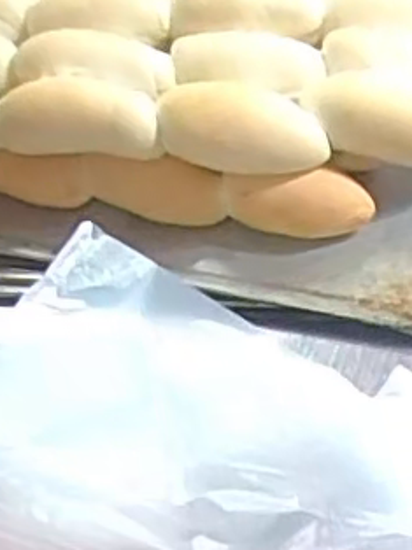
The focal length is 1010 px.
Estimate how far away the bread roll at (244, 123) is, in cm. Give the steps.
Endpoints: (157, 132), (326, 132)
Actual size ≈ 8.7 cm
Apparent size = 326 − 157 = 169 px
Distance from the camera = focal length × actual size / apparent size = 1010 × 8.7 / 169 = 52.0 cm
